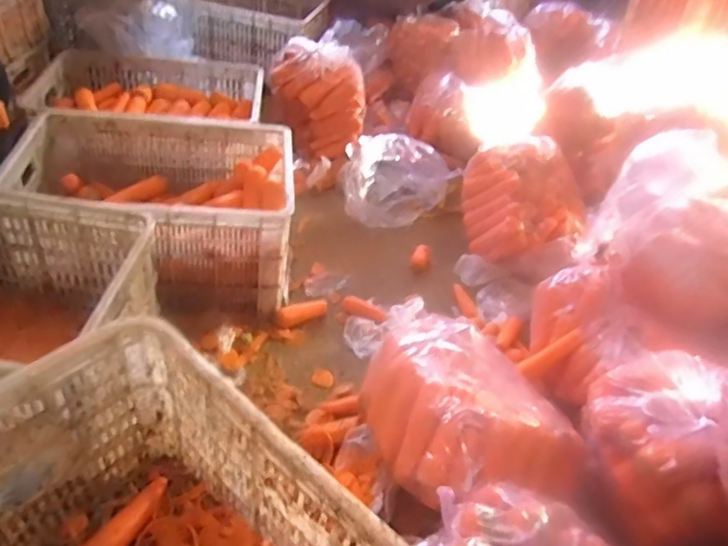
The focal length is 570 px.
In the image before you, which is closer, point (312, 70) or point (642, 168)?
point (642, 168)

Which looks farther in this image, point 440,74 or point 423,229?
point 440,74

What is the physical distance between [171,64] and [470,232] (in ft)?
2.851

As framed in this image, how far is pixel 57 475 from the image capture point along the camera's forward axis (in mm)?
715

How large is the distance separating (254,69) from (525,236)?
0.823 metres

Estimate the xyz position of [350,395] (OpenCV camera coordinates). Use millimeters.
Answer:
(-25, 218, 1011)

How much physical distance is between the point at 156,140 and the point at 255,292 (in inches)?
16.12

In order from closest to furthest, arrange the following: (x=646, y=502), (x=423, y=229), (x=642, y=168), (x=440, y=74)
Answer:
(x=646, y=502) → (x=642, y=168) → (x=423, y=229) → (x=440, y=74)

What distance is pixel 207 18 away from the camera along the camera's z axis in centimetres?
174.9

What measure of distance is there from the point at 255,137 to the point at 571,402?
84.3 centimetres

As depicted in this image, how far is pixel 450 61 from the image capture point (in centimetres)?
174.9

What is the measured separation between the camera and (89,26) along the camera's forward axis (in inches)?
52.53

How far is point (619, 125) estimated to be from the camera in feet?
4.763

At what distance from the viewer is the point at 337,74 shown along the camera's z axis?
1.480 metres

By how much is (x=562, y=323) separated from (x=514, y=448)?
395 millimetres

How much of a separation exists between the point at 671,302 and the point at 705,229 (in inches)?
6.32

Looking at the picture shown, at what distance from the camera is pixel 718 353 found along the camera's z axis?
3.548ft

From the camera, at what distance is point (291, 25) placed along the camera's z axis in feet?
5.877

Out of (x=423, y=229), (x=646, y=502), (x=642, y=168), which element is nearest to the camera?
(x=646, y=502)

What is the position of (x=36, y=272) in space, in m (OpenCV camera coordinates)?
(-0.561, -0.001, 0.970)

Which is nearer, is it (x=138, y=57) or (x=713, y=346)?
(x=713, y=346)

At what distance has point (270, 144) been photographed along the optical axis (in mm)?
1240

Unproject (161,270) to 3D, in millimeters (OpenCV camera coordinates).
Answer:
(-373, -4, 1044)
